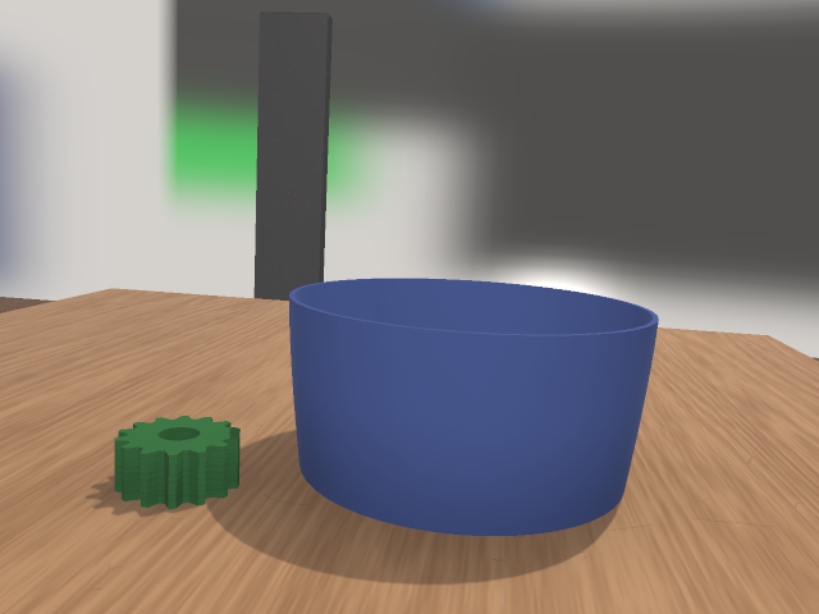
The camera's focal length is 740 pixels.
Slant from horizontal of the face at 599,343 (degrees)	88
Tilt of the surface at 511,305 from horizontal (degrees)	87
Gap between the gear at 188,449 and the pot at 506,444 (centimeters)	2
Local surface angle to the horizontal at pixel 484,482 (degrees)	84
